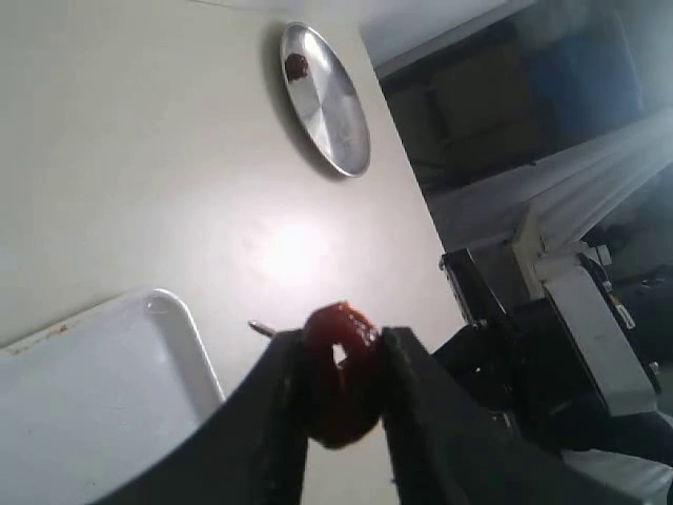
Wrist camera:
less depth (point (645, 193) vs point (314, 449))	point (314, 449)
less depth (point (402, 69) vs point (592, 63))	point (402, 69)
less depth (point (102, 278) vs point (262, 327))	point (102, 278)
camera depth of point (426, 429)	7.6 cm
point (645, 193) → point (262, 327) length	218.6 cm
